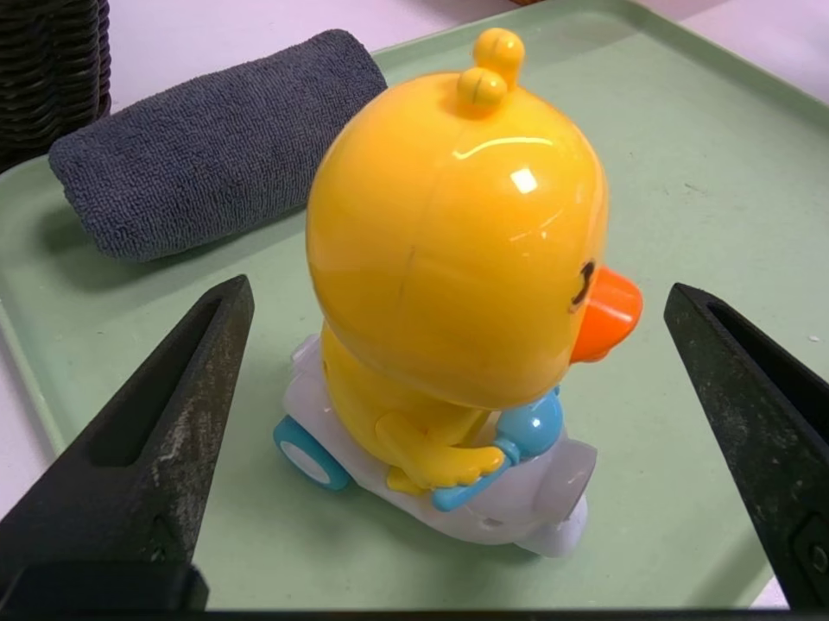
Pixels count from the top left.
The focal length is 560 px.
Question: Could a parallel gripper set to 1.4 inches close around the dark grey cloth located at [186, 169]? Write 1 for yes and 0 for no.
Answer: 0

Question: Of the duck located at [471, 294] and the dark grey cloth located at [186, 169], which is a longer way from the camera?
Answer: the dark grey cloth

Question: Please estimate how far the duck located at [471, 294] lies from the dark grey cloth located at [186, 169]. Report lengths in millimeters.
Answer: 137 millimeters

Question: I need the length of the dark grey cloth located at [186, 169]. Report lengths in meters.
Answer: 0.121 meters

